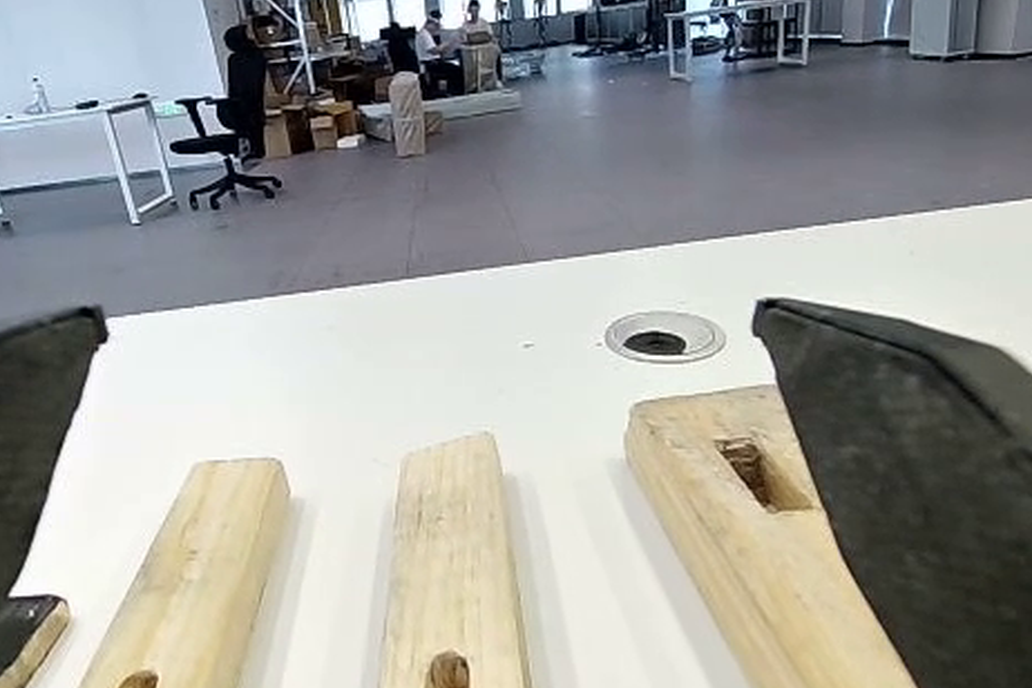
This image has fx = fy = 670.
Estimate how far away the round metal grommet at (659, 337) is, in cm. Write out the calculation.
True size ≈ 6.5 cm
Edge pixels: (606, 337), (724, 337)
Apparent size = 724 - 606 = 118 px
Depth = focal length × true size / apparent size = 670 × 6.5 / 118 = 36.9 cm
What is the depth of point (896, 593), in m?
0.068
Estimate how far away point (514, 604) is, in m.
0.191
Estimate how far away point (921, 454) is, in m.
0.064
